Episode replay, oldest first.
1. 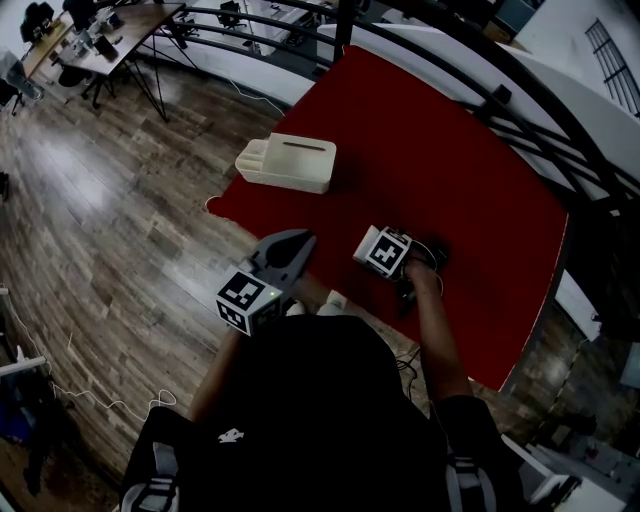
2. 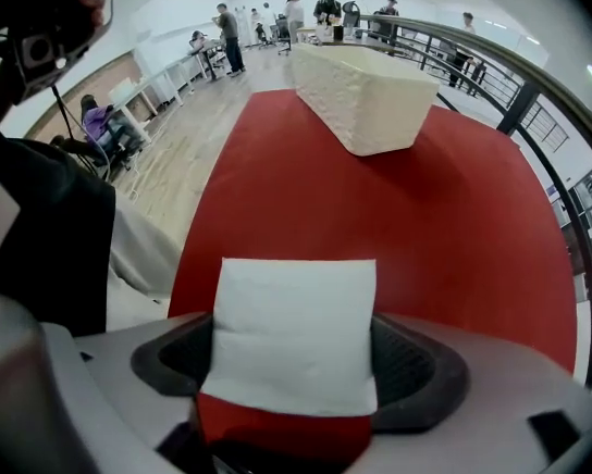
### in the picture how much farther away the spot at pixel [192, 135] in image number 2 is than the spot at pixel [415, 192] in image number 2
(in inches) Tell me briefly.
by 56.1 in

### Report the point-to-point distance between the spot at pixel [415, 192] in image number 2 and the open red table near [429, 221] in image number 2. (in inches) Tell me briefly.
About 1.5 in, straight-line.

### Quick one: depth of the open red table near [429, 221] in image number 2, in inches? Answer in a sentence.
The depth is 6.2 in.

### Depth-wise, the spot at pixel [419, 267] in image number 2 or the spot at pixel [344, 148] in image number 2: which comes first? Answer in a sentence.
The spot at pixel [419, 267] in image number 2 sits closer.

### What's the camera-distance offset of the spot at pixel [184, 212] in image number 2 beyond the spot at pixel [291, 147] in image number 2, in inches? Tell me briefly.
Estimated 36.1 in.

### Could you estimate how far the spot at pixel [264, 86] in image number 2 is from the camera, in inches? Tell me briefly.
About 78.0 in from the camera.

